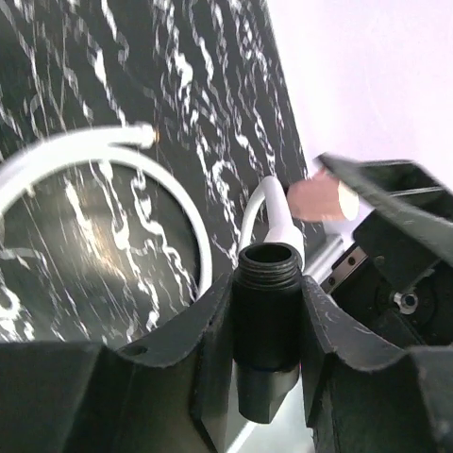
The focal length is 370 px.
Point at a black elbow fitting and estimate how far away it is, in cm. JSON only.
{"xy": [267, 293], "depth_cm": 11.9}
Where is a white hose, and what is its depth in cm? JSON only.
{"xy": [58, 153], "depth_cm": 33.7}
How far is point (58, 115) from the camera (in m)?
0.356
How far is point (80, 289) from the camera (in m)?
0.365
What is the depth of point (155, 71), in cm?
45.3
